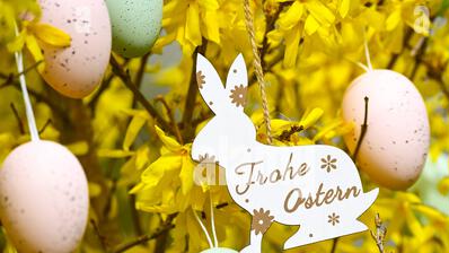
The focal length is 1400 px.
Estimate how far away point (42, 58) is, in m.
0.624
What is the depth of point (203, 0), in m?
0.678
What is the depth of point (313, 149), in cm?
64.9
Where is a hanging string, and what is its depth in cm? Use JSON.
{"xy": [26, 94], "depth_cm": 62.6}
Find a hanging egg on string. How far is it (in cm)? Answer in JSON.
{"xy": [387, 127], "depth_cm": 68.1}
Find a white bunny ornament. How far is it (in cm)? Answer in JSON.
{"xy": [275, 169], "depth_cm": 64.4}
